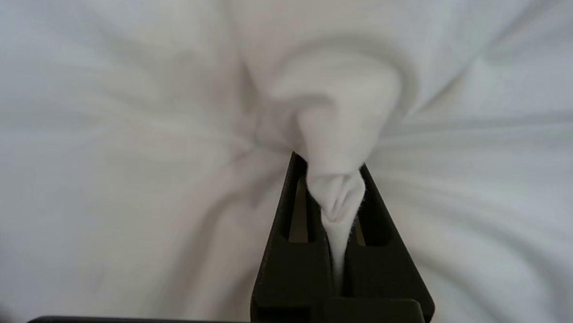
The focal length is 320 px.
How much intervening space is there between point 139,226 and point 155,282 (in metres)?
0.031

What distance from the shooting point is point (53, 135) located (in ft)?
0.538

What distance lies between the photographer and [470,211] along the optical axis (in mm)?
150

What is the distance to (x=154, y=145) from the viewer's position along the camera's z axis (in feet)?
0.548

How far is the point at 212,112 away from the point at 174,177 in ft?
0.137

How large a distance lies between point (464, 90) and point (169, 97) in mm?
139

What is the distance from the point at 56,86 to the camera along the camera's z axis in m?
0.156

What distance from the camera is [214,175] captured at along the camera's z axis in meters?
0.166

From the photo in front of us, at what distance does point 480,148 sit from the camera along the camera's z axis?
0.146 meters

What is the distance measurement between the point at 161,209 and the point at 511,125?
0.589 feet

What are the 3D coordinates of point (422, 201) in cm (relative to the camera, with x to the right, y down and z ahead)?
(6.6, 1.9, 15.1)

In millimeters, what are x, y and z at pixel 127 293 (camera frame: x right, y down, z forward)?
(-87, 72, 174)

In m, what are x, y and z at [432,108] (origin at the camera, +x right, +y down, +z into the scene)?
(0.066, -0.024, 0.141)

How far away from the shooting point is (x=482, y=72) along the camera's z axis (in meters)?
0.135

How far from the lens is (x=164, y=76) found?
154mm

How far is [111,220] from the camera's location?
0.172 metres

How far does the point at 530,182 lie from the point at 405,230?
65mm

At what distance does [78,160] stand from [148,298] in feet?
0.272
